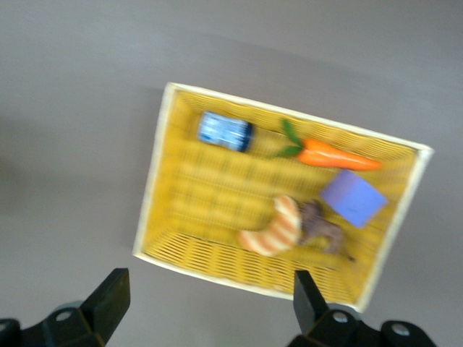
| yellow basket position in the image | 153,188 |
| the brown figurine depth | 0.469 meters. |
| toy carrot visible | Yes. |
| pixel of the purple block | 354,199 |
